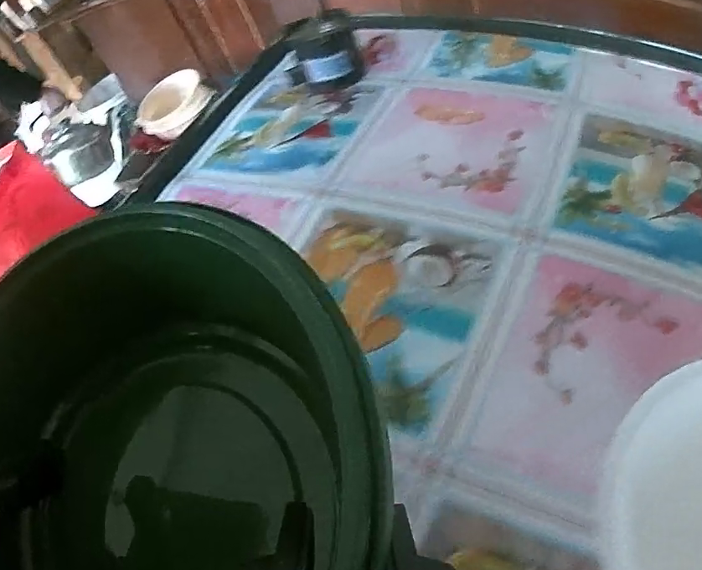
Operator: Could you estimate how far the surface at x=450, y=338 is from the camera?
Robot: ~26 cm
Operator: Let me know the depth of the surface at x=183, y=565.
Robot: ~14 cm
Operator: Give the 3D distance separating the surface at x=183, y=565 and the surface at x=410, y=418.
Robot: ~13 cm
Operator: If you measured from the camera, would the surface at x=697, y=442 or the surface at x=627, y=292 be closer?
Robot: the surface at x=697, y=442
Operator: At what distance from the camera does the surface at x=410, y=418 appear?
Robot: ~24 cm
